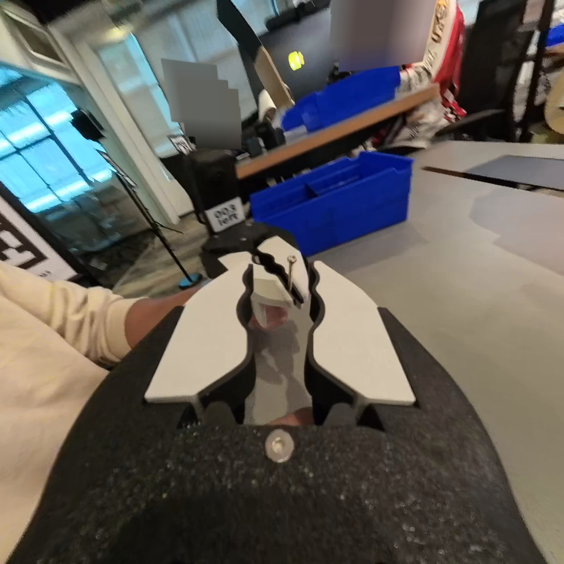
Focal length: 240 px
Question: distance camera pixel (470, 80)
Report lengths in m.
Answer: 1.208 meters

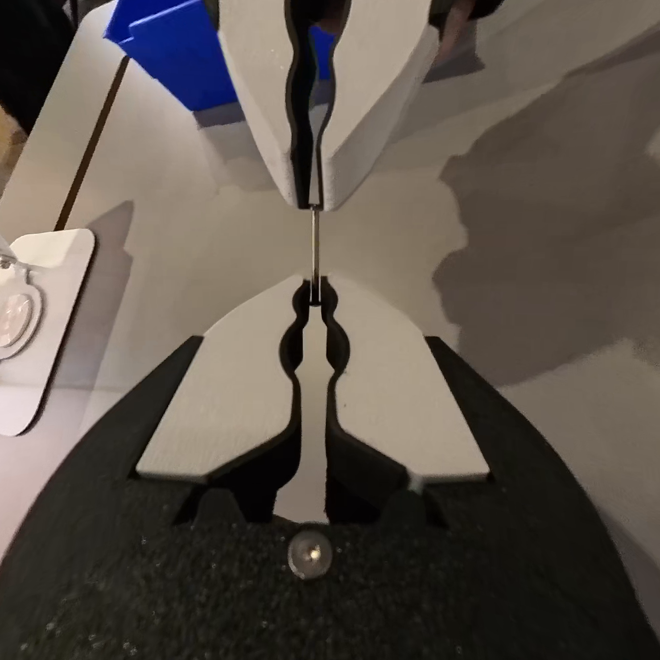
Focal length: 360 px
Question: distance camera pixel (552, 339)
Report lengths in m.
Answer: 0.213 meters

